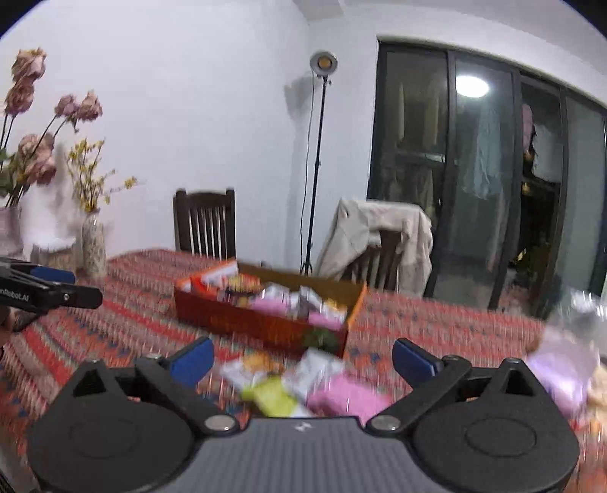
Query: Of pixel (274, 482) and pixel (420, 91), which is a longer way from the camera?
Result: pixel (420, 91)
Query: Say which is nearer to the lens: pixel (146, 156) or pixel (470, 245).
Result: pixel (146, 156)
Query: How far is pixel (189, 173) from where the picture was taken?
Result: 108cm
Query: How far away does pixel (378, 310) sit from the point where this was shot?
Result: 63cm
